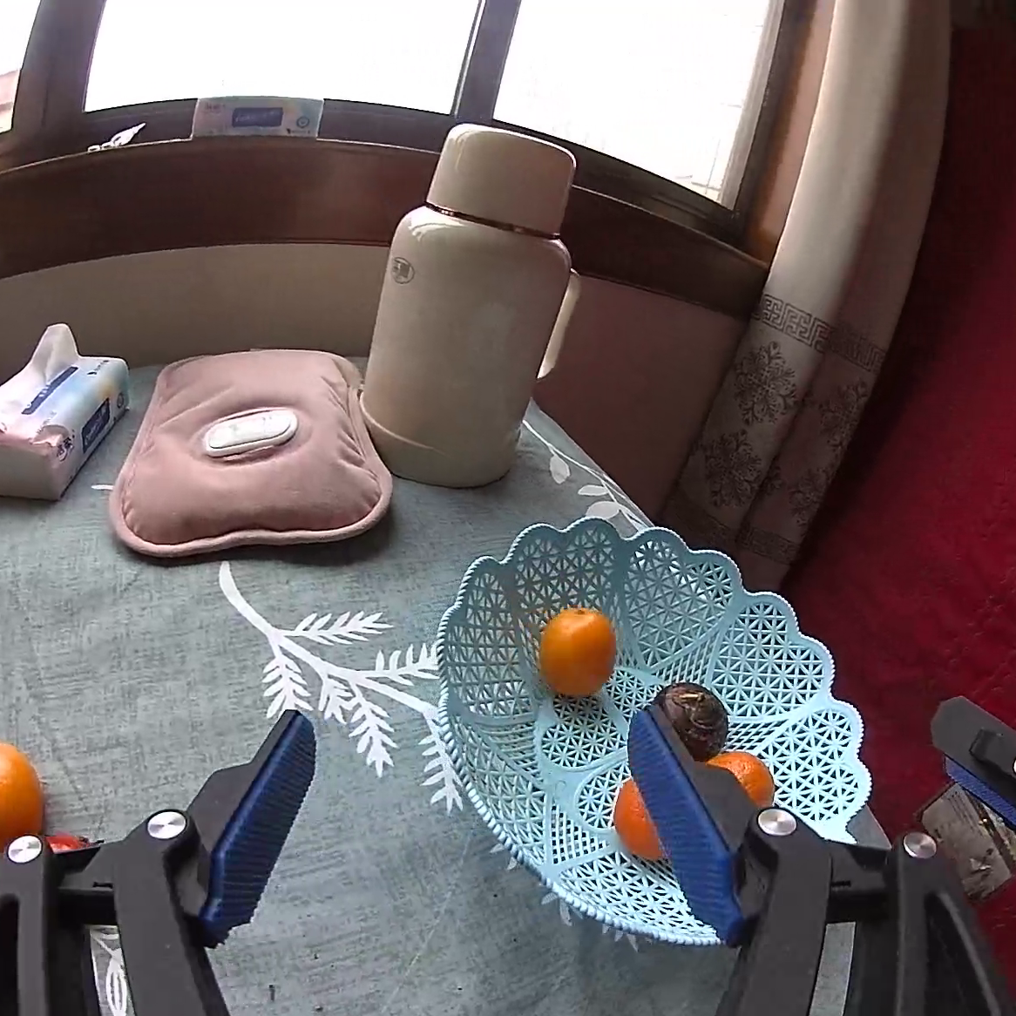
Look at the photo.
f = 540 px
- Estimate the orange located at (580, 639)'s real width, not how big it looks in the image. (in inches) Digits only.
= 1.4
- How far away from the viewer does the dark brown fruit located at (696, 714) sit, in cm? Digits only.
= 23.6
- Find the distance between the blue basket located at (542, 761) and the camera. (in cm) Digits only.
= 23.3
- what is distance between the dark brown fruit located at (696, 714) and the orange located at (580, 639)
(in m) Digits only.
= 0.069
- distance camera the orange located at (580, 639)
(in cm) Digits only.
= 24.1
